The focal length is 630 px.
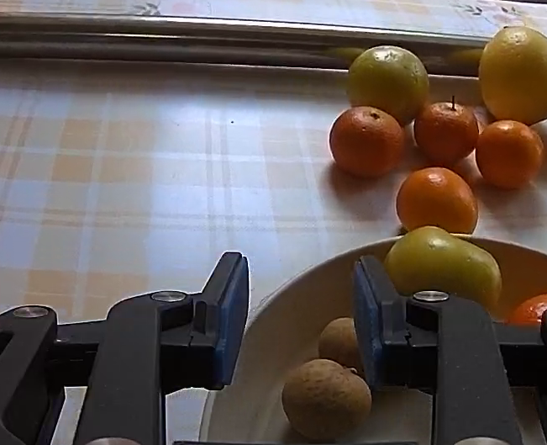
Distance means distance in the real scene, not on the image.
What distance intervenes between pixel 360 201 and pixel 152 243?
104mm

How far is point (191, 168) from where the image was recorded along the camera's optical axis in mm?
312

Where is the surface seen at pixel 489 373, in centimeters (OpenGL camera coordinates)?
(2.9, -2.1, -8.1)

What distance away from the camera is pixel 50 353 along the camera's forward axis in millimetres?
94

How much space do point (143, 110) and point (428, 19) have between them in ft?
0.846

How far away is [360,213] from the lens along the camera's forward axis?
30.3cm

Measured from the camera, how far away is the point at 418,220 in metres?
0.278

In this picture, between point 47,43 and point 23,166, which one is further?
point 47,43

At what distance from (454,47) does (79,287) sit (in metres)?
0.279

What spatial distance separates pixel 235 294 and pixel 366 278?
2.8cm

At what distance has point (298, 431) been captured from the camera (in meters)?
0.207

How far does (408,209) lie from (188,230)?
9.9 cm

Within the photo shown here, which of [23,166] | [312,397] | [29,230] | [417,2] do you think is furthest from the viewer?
[417,2]

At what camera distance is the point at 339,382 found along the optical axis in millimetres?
202

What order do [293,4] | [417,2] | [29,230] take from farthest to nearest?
[417,2] → [293,4] → [29,230]

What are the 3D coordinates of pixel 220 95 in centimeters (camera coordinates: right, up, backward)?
(-3.1, 7.3, -35.8)

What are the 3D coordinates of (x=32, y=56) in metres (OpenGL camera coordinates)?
(-0.148, 0.097, -0.354)

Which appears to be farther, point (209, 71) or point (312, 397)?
point (209, 71)

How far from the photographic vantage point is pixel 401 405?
224mm

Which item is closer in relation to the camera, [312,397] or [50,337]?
[50,337]

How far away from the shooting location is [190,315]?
11.3cm

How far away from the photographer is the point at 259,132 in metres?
0.338

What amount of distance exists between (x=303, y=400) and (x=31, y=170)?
178mm
